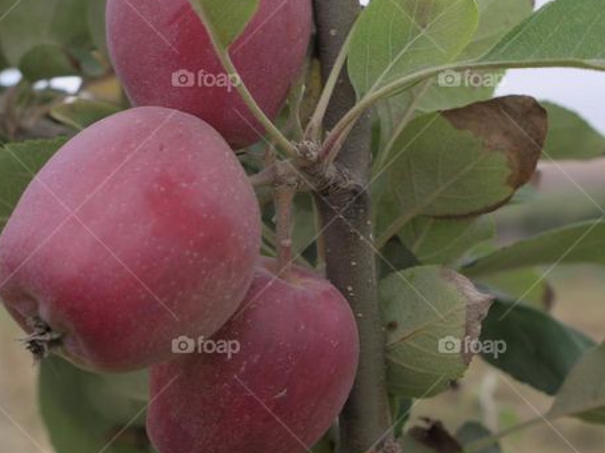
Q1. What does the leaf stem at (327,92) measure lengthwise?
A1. 3.0 cm

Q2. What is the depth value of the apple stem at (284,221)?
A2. 40.3 cm

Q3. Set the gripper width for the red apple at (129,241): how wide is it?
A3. 6.6 cm

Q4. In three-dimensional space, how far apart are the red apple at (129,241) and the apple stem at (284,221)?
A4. 5.3 cm

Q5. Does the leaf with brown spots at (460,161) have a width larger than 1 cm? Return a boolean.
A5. True

